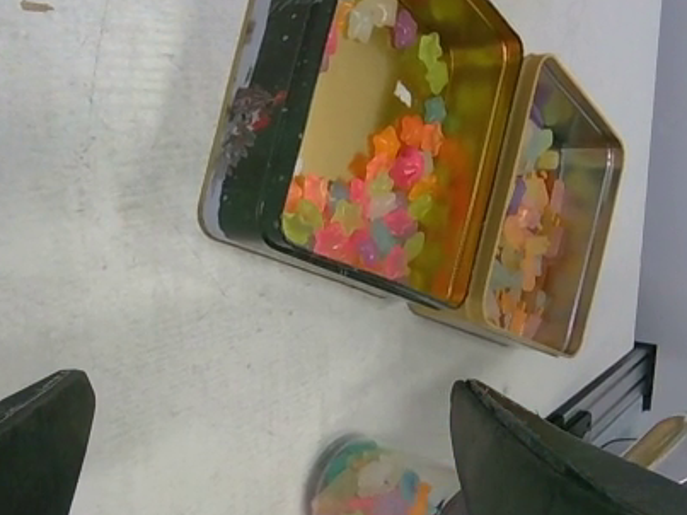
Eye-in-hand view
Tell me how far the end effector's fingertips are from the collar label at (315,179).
I don't see any collar label in this image.
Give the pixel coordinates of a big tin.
(374,123)
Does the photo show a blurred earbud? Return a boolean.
False
